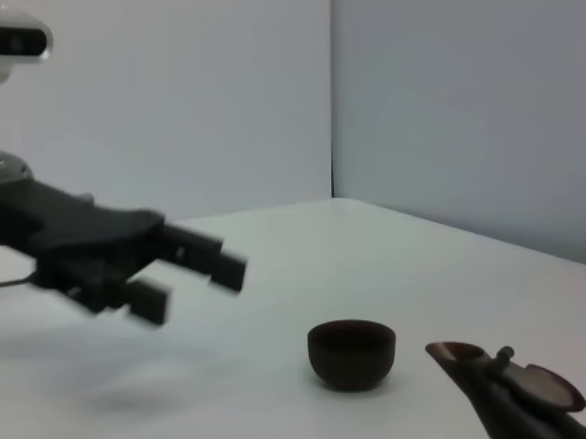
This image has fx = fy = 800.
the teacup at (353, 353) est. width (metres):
0.048
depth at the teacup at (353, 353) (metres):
0.444
